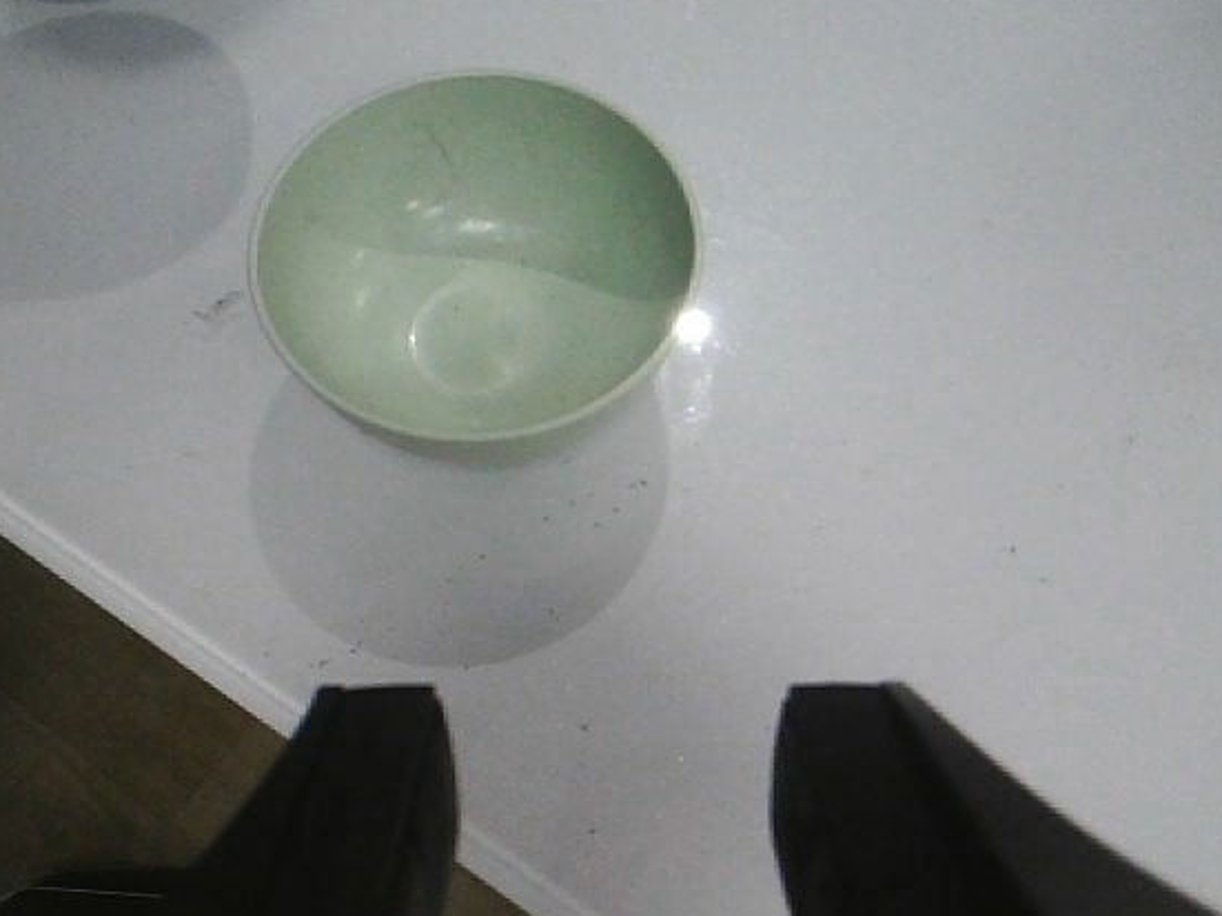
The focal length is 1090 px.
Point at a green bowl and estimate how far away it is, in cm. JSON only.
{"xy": [473, 249], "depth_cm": 38.0}
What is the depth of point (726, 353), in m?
0.381
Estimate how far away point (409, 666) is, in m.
0.333
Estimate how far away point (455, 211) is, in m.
0.374
